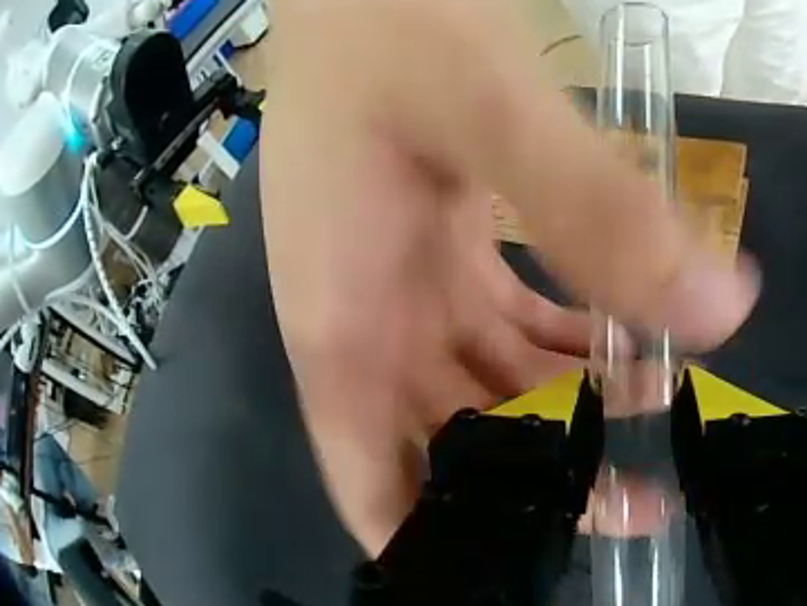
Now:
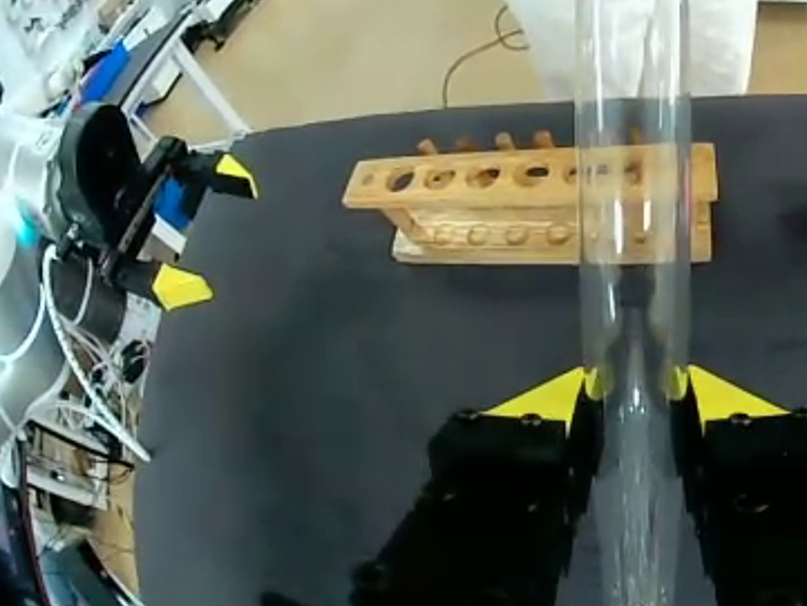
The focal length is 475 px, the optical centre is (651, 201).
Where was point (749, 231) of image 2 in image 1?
[786, 254]
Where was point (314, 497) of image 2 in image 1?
[295, 435]
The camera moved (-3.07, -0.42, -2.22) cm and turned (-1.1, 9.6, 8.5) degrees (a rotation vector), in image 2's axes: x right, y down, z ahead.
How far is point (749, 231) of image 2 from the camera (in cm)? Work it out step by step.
Match in image 1: (786, 254)
Lens distortion: small
With the camera's turn undone = (786, 254) rotated by (1.1, -9.6, -8.5) degrees = (709, 229)
Parallax in x = 709 − 749 = -40 px
Pixels from centre = 709 − 651 = 58 px
Depth = (focal length × move right − pixels from centre × move ahead) ÷ parallax = (475 × (-3.07) − 58 × (-2.22)) ÷ (-40) = (-1458.25 − (-128.76)) ÷ (-40) = -1329.49 ÷ (-40) = 33.2 cm
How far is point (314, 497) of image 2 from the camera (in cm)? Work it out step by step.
Match in image 1: (295, 435)
Lens distortion: too large to triangulate
Estimated depth ≈ 22.8 cm
